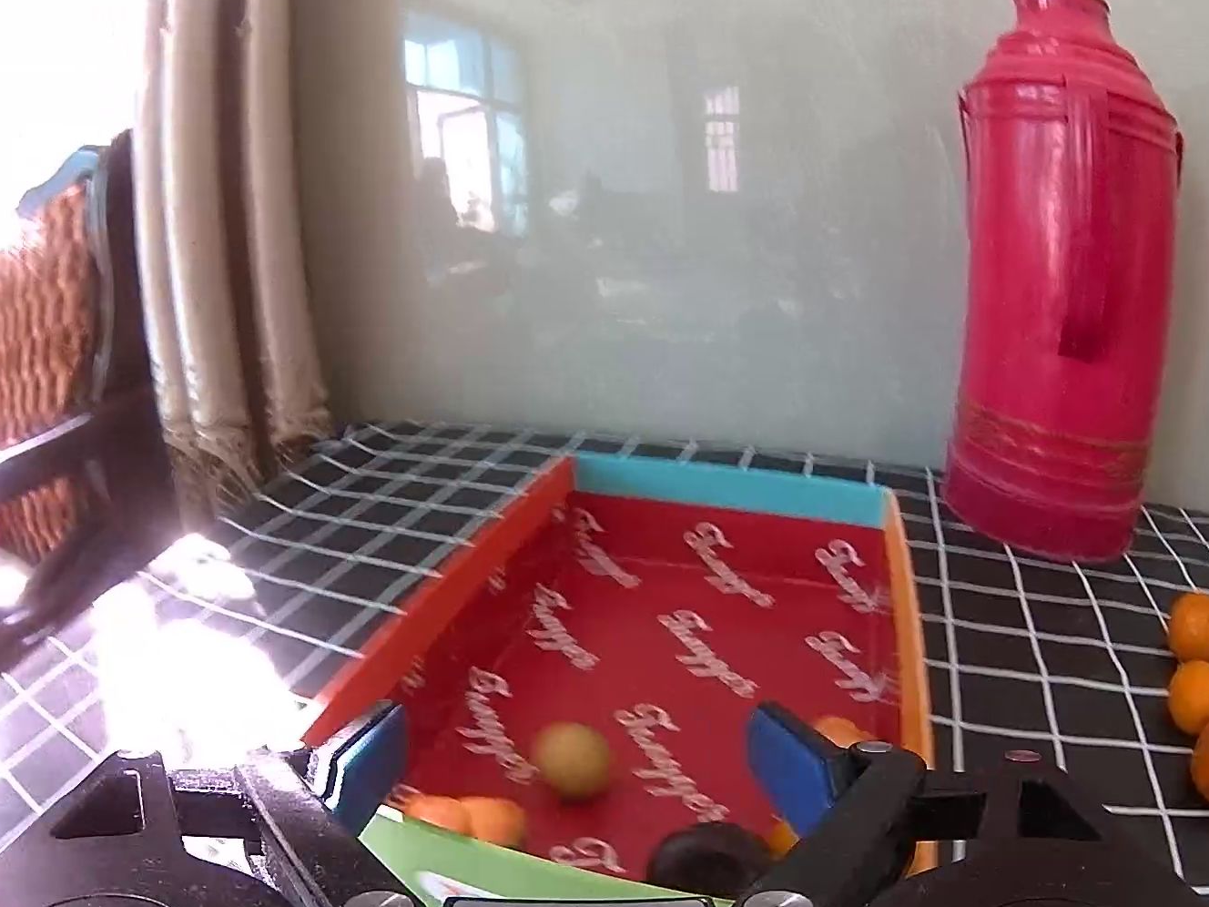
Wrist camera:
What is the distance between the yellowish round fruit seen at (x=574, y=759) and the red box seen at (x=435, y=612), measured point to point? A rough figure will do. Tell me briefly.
3in

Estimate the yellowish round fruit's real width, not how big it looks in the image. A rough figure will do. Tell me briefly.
About 1in, judging by the image.

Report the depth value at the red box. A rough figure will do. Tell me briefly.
Approximately 10in.

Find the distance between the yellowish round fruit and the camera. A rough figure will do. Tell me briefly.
Somewhere near 8in.

